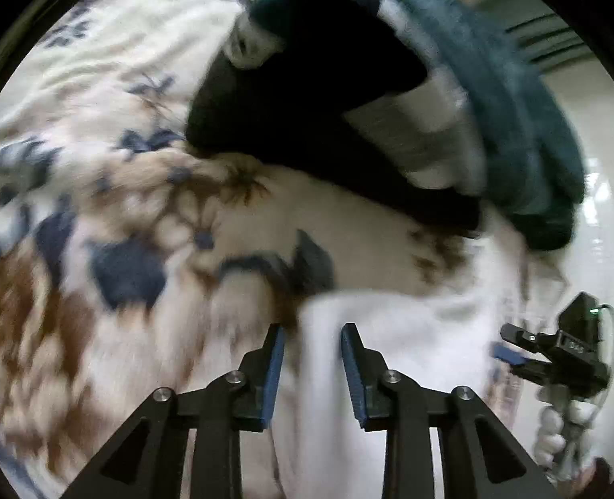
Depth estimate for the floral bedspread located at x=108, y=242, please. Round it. 4in
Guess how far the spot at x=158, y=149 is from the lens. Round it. 4in
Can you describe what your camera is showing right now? Your two dark gripper fingers are over a white cloth lying on floral fabric, with dark and teal cloth further back and part of another robot gripper at the right edge.
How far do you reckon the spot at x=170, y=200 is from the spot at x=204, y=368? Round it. 3in
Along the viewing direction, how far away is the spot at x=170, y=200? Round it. 4in
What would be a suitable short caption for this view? Robot gripper over cloth on floral fabric
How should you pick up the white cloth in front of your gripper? Pinch a fold of the soft fabric between the fingers and lift it slowly so it doesn't snag the cloth underneath.
